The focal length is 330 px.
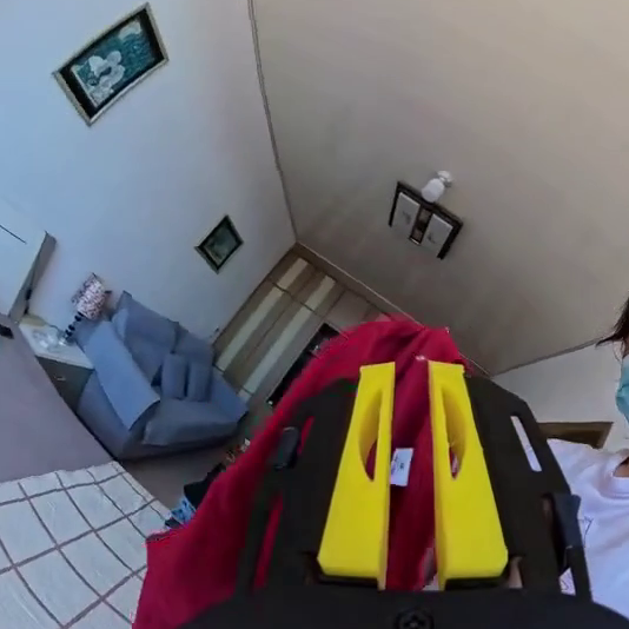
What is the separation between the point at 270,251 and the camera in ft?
14.67

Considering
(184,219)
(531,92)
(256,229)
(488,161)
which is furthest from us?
(256,229)

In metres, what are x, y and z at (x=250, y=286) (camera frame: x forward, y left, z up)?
(4.546, 0.876, 0.382)

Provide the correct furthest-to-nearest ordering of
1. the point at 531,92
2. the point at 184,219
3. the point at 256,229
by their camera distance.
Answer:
the point at 256,229 > the point at 184,219 > the point at 531,92

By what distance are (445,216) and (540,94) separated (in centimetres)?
133.4

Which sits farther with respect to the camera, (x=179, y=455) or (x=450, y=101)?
(x=179, y=455)

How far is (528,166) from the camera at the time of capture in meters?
1.64

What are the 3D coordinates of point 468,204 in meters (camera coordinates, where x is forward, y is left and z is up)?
(2.273, -1.115, 0.877)

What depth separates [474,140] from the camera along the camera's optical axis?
178.8 centimetres

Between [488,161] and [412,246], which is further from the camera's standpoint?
[412,246]

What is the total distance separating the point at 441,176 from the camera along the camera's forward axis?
2.22 m

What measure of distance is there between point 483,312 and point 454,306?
406 millimetres

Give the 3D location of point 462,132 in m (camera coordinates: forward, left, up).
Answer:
(1.806, -0.852, 1.195)

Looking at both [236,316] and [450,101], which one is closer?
[450,101]

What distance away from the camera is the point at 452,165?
2.08m

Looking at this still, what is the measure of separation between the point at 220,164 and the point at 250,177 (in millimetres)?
497

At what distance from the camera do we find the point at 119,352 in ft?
7.35

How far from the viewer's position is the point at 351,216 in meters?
3.50

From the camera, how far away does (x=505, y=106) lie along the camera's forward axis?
1.45 meters

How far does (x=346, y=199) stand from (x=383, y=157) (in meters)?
0.86

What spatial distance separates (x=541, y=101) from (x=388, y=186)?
5.092 ft

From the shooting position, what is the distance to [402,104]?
1.94 m

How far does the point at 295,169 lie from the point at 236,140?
78.5 cm
